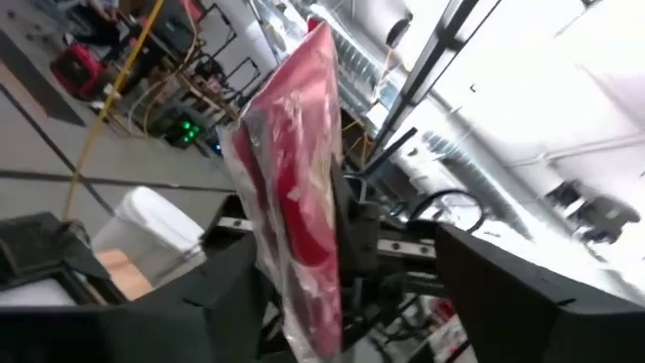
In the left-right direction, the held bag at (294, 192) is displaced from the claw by 0.7 inches left.
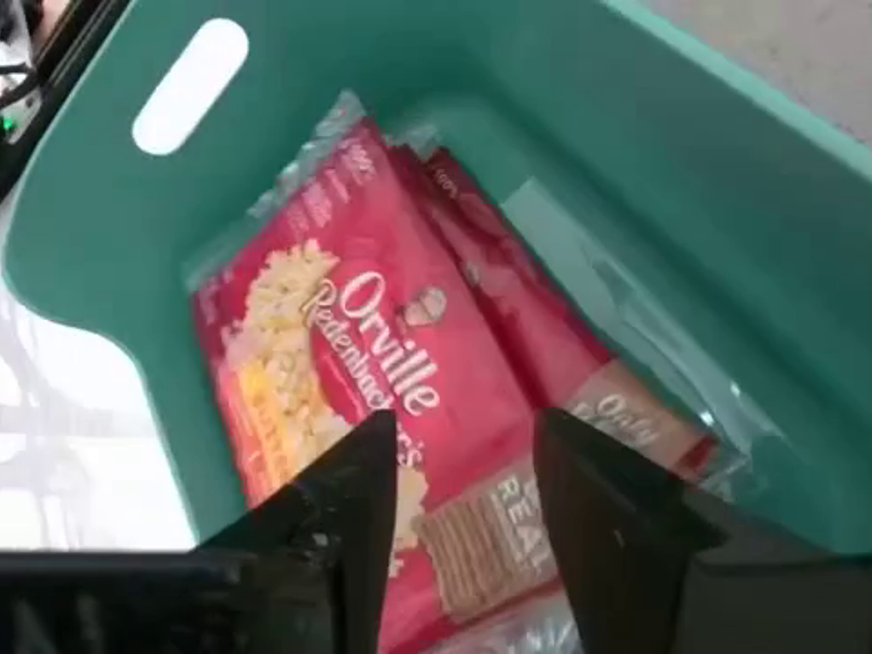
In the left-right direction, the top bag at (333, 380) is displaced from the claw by 1.3 inches left.
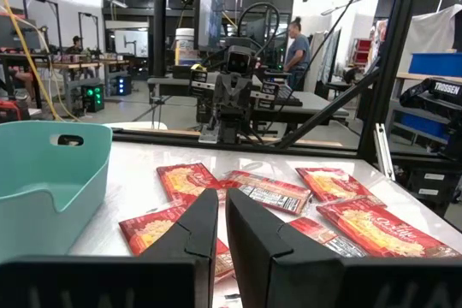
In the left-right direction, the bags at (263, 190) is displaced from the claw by 4.3 inches right.
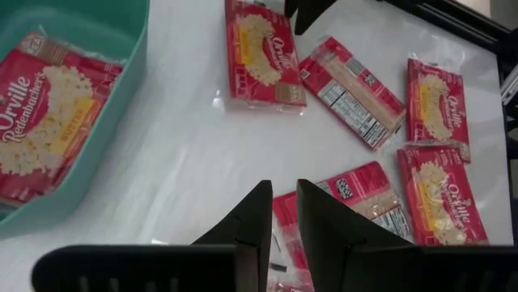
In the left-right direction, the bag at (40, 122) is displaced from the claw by 8.9 inches left.
